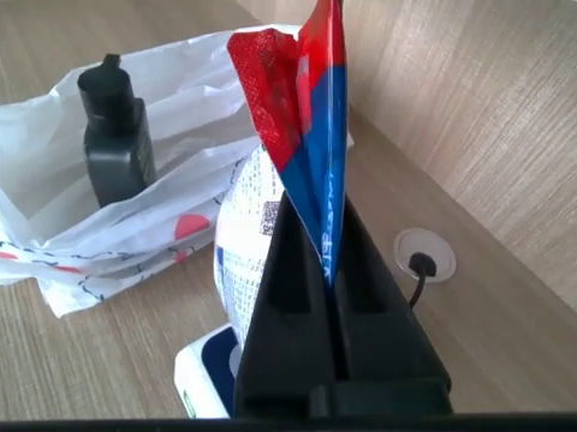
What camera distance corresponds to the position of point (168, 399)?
249 millimetres

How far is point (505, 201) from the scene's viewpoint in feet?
1.160

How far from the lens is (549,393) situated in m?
0.299

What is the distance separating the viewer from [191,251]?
31.6 cm

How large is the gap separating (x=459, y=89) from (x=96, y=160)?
0.998 ft

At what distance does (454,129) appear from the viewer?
1.211 feet

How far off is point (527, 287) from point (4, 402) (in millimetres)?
407

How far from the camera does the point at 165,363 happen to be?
26.3 centimetres

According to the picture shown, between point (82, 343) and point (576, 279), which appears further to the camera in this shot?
point (576, 279)

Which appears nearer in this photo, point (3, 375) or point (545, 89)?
point (3, 375)

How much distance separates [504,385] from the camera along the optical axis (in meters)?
0.297

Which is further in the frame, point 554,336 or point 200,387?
point 554,336

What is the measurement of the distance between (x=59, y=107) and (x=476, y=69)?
0.371 m

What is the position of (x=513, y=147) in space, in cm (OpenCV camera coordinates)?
(18.6, -5.7, 32.9)

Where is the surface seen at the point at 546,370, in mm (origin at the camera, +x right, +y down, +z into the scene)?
(199, 120, 309)

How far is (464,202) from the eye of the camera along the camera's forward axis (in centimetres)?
39.1

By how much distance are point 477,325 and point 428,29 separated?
0.858 ft

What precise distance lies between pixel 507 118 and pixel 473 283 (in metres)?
0.143

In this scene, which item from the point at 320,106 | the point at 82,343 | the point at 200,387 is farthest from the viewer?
the point at 82,343

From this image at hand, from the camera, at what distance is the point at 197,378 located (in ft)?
0.688

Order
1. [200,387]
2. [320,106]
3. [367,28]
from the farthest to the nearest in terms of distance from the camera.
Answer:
[367,28], [200,387], [320,106]

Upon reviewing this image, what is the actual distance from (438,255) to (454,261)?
1.6 centimetres

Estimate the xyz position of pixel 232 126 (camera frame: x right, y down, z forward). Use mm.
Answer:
(-57, -92, 398)
